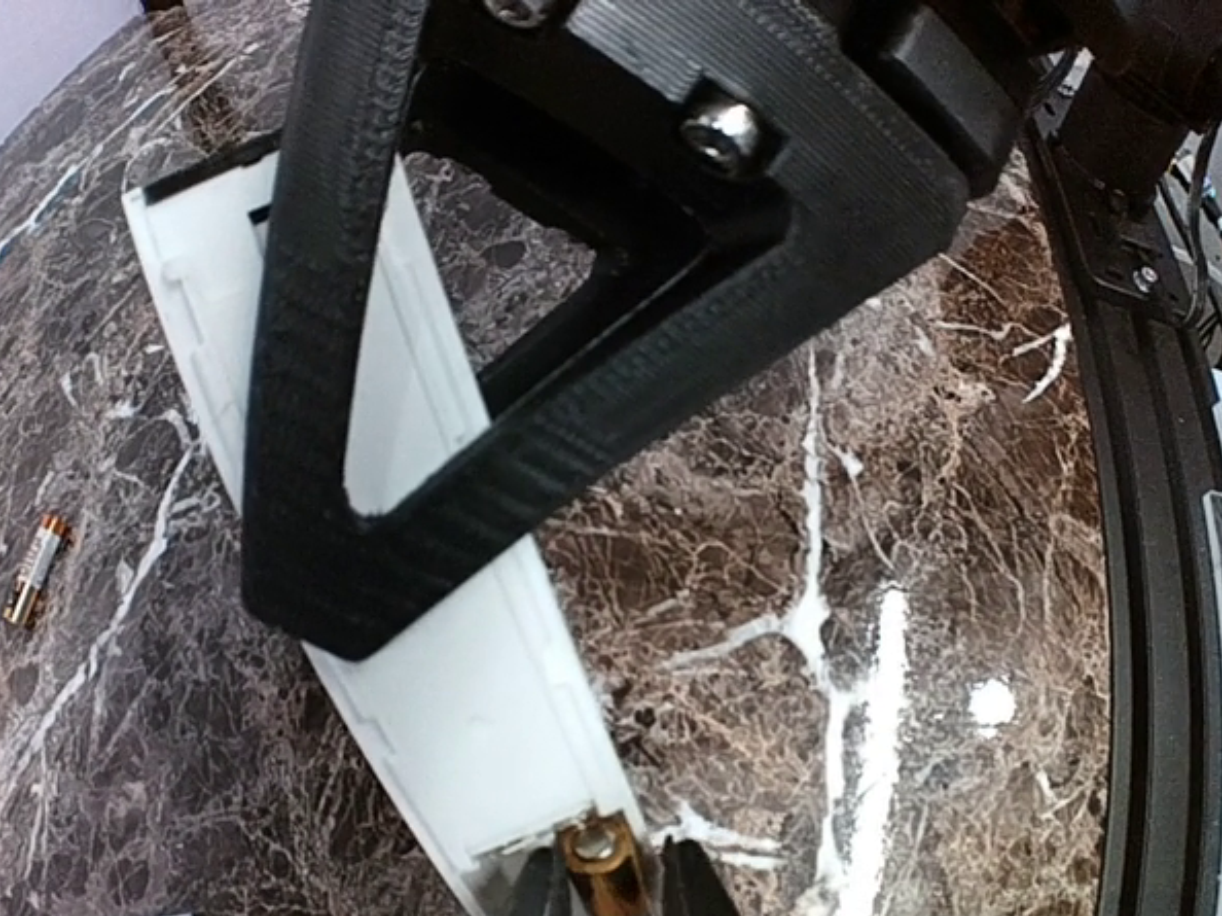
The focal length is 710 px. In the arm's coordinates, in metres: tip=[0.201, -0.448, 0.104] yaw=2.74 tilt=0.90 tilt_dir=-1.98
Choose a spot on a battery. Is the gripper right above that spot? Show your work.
Battery: at (54, 534)
Spot straight below the gripper: (615, 857)
Gap right in the picture ≈ -0.207 m
Gap up in the picture ≈ 0.090 m
Picture right, in the arm's axes = (cos(yaw), sin(yaw)) = (cos(2.74), sin(2.74)) = (-0.920, 0.391)
Picture up, in the arm's axes = (-sin(yaw), cos(yaw)) = (-0.391, -0.920)
Move = gap right × picture right + gap up × picture up = -0.207 × (-0.920, 0.391) + 0.090 × (-0.391, -0.920) = (0.155, -0.164) m
New position = tip + move = (0.201, -0.448) + (0.155, -0.164) = (0.356, -0.612) m
Length of the move = √(0.155² + (-0.164)²) = 0.226 m
Lined up (within 0.02 m)? 0.226 ≥ 0.02, so no
